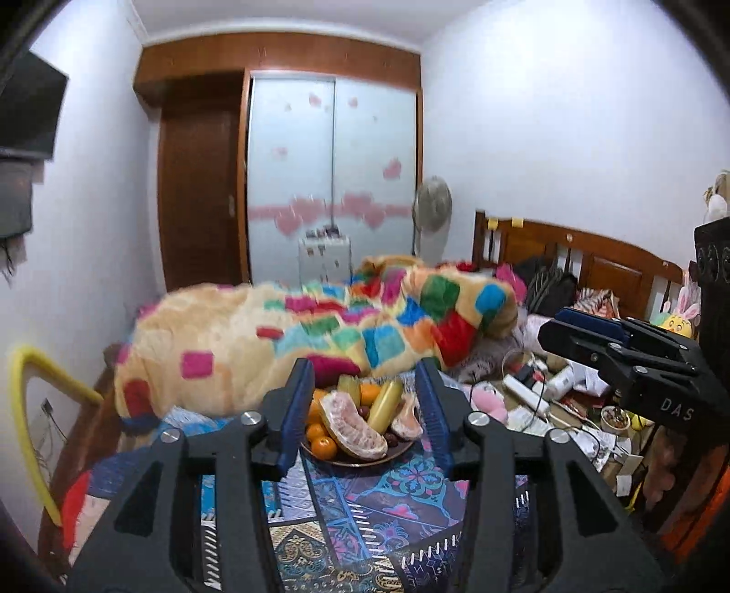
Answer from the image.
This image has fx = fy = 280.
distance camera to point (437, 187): 1.9 m
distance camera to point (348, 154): 2.1 m
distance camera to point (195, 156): 2.1 m
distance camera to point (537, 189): 1.3 m
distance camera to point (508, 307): 0.8 m
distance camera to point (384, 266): 1.3 m
